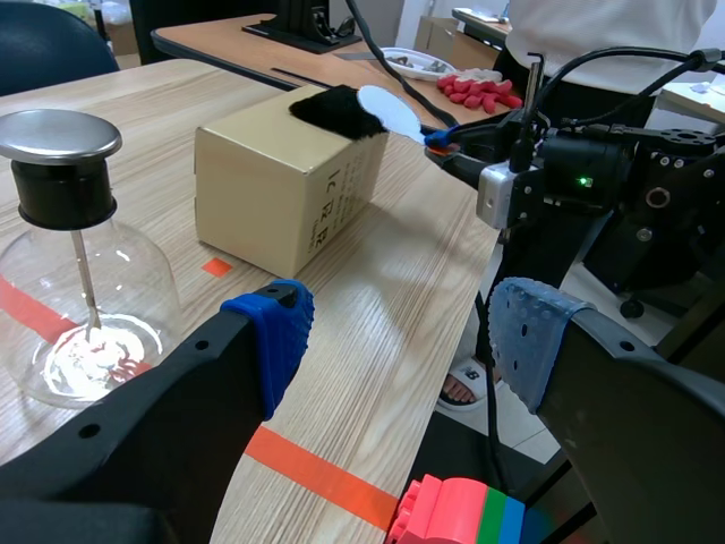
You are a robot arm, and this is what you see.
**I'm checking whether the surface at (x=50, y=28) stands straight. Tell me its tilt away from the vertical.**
45 deg

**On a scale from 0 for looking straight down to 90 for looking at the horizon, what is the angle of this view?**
51 deg

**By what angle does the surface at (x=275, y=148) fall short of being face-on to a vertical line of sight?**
1 deg

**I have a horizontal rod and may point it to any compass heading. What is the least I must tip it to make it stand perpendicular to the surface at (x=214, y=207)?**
1 deg

